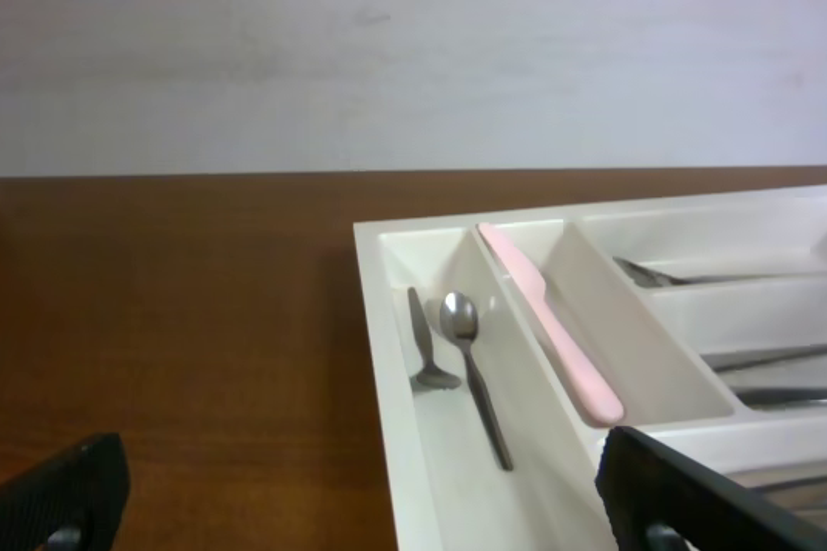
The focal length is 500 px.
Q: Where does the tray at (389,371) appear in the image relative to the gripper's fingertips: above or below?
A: In the image, the tray at (389,371) is above the gripper's fingertips.
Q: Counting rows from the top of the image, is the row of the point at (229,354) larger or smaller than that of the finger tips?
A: The row number is smaller for the point at (229,354).
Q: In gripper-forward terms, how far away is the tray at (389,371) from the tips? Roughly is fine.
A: 16 cm along the approach axis.
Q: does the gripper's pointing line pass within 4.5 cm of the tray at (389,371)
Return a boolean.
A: False
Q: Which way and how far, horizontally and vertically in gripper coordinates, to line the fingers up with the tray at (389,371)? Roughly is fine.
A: You'd move 1 cm right and 10 cm down.
